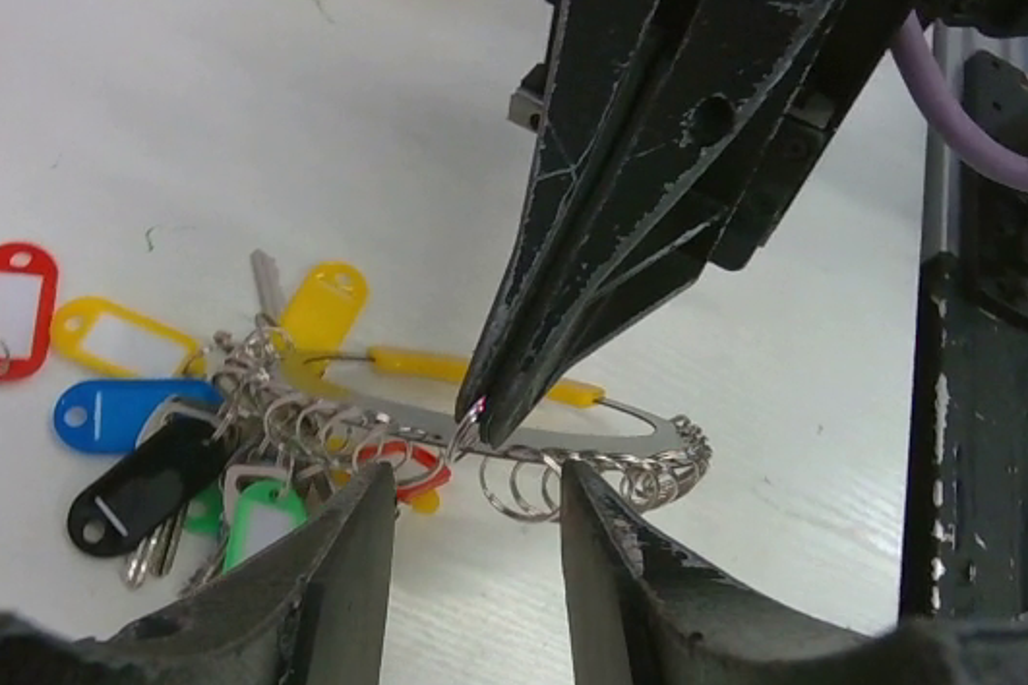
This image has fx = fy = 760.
From this vantage point, how far off is the yellow tag seen at (x=107, y=337)? Round it.

approx. 24 centimetres

Distance, the yellow tag seen at (x=107, y=337) to the red tag seen at (x=16, y=275)? Round it.

approx. 3 centimetres

How long would the yellow tag seen at (x=107, y=337) be if I held it up to a ruler? Round it.

approx. 4 centimetres

